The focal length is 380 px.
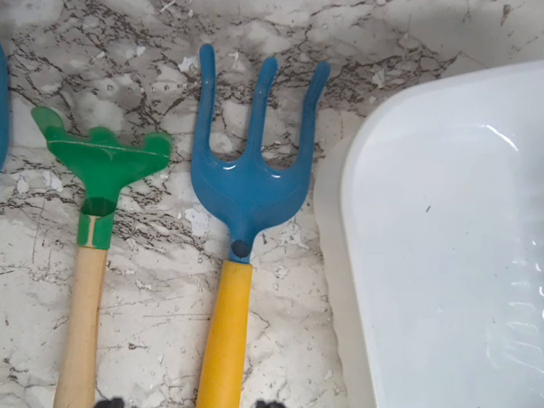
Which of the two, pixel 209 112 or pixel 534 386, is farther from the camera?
pixel 534 386

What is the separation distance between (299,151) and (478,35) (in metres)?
0.144

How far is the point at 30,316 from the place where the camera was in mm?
202

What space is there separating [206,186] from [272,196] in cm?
3.9

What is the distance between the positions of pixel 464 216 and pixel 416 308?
2.51 inches

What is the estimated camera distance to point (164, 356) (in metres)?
0.227

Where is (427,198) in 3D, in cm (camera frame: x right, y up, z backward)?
(9.4, 0.3, -27.4)

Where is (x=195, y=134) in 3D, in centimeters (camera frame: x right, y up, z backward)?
(-4.7, 3.9, -22.7)

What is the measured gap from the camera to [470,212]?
28.4 centimetres

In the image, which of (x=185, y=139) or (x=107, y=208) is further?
(x=185, y=139)

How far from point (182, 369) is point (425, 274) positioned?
6.45 inches

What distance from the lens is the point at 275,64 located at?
0.732 feet

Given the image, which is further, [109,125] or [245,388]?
[245,388]

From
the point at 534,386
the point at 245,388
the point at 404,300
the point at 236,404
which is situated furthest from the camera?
the point at 534,386

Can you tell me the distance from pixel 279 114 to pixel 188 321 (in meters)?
0.132

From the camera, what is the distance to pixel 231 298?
0.723 feet

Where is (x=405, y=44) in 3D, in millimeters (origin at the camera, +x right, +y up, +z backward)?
(81, 96, -272)

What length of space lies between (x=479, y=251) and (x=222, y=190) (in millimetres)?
174

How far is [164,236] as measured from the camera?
226 mm

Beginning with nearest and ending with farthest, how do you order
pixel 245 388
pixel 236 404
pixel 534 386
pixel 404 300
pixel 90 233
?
1. pixel 90 233
2. pixel 236 404
3. pixel 245 388
4. pixel 404 300
5. pixel 534 386

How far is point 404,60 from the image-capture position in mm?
272

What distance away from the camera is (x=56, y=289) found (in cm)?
20.7

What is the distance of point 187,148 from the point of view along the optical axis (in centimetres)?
23.0
